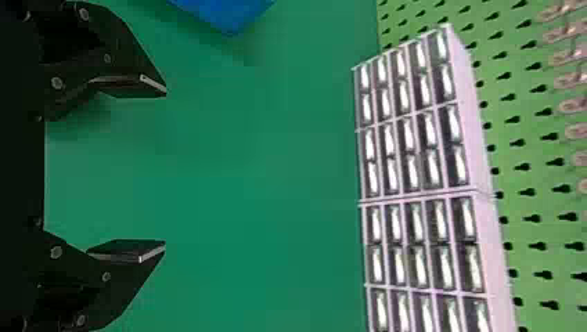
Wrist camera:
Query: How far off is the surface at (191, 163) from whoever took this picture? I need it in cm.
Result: about 37.5 centimetres
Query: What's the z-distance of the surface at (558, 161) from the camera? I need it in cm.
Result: about 55.3 centimetres
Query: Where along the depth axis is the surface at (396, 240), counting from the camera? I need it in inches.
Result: about 22.4 inches
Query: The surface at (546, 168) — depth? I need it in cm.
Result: about 55.1 centimetres
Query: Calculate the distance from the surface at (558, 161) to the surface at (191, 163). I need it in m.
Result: about 0.648 metres
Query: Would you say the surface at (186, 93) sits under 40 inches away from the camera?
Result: yes
